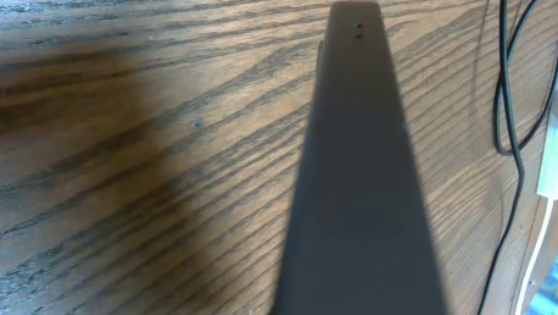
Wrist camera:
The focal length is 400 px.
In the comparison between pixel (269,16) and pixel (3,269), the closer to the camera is pixel (3,269).
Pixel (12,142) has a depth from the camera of ten centimetres.
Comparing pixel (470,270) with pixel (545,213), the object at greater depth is pixel (545,213).
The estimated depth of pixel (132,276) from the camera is thirteen centimetres.
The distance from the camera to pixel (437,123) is twenty-five centimetres.
